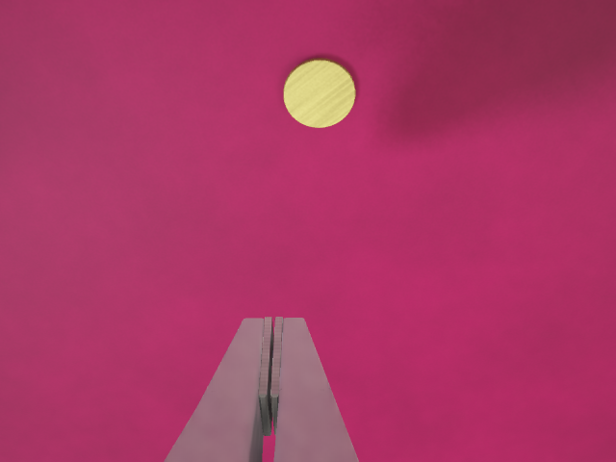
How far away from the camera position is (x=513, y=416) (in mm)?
269

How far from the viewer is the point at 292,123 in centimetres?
16.4

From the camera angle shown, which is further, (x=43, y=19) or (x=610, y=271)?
(x=610, y=271)

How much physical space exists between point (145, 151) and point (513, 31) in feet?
0.379

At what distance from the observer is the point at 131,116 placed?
16.2cm

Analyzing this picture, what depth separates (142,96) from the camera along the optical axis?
158 millimetres

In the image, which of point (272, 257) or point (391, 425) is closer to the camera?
point (272, 257)

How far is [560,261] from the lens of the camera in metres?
0.202

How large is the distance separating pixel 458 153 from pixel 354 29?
0.053 m

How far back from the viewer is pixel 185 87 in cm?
15.7

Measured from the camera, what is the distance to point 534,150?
0.171 m

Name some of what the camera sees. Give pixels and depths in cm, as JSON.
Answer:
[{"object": "coin", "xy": [319, 92], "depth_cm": 15.6}]

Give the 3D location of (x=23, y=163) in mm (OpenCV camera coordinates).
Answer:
(-93, -22, 173)

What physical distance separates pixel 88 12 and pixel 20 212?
79mm

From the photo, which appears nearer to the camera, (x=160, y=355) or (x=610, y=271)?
(x=610, y=271)

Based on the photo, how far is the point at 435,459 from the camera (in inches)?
11.64

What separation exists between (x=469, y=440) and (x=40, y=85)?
0.259 meters

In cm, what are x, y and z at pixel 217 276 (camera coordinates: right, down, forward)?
(-3.5, 1.8, 20.5)
